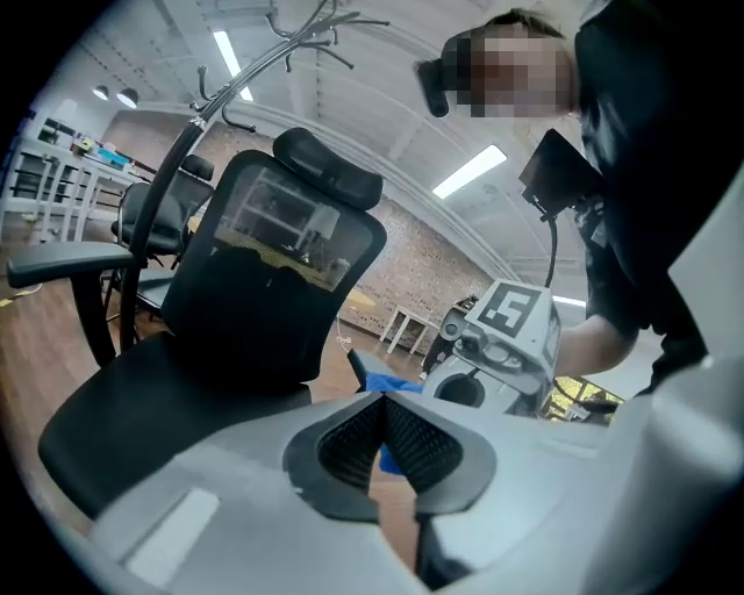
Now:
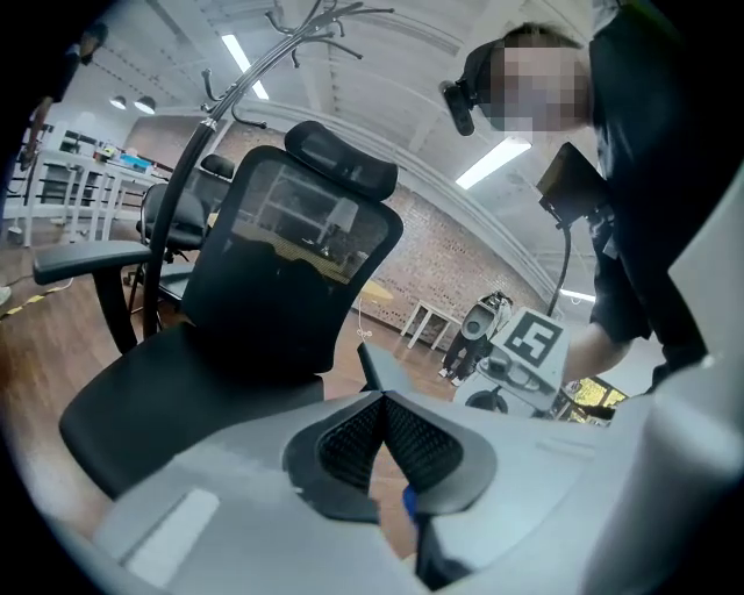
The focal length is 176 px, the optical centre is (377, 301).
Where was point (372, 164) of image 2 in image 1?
[358, 174]
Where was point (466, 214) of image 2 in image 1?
[442, 222]
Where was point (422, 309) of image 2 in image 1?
[400, 315]
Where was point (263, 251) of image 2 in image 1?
[248, 258]
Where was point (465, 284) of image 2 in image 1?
[441, 289]
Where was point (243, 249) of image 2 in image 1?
[228, 255]
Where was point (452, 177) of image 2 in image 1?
[429, 186]
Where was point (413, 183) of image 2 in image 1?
[391, 191]
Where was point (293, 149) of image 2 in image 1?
[282, 155]
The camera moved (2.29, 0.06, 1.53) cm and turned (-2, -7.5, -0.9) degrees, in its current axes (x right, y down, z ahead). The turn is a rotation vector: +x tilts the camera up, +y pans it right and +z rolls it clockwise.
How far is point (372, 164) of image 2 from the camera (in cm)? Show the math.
In image 1: (358, 174)
Lens distortion: too large to triangulate
Depth by eye ~ 47.2 cm
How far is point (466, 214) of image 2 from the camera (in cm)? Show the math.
In image 1: (442, 222)
Lens distortion: too large to triangulate
Depth by eye ~ 262.9 cm
